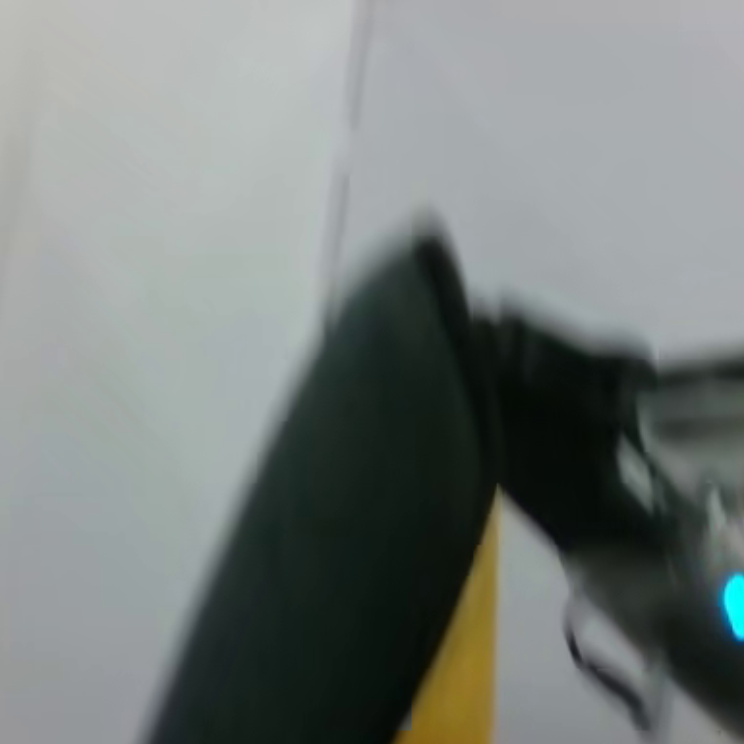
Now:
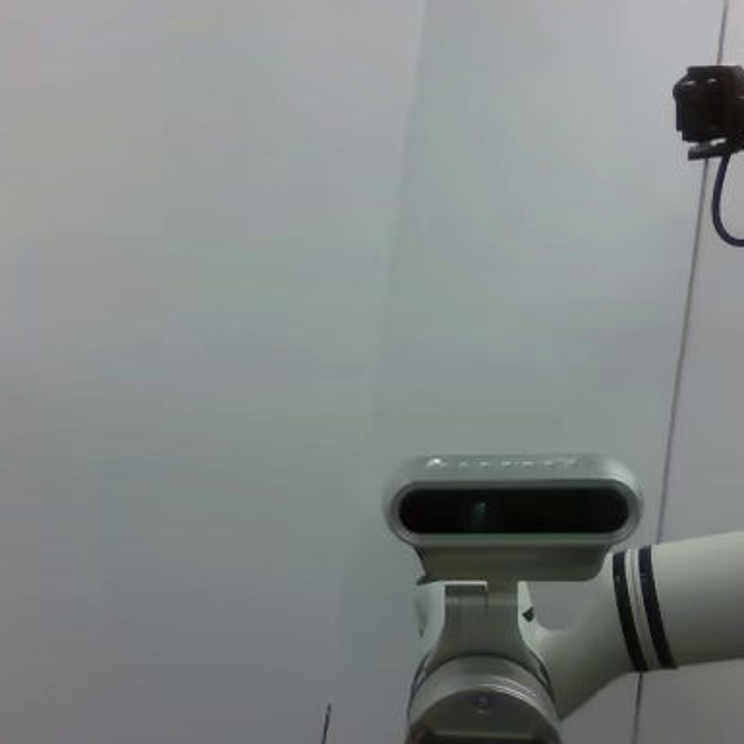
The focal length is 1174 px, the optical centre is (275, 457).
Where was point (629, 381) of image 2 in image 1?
out of view
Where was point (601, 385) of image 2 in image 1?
out of view
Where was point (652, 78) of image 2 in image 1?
out of view
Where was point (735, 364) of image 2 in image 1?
out of view
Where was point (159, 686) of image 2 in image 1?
out of view
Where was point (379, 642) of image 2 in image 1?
out of view
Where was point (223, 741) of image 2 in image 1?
out of view
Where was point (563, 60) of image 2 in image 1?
out of view
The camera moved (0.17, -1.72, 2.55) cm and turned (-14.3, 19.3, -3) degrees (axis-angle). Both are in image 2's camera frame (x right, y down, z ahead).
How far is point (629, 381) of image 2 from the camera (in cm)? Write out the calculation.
Match in image 1: out of view, so can't triangulate
Depth by eye ≈ 135.0 cm
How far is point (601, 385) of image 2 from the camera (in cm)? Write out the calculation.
Match in image 1: out of view, so can't triangulate
Depth by eye ≈ 135.0 cm
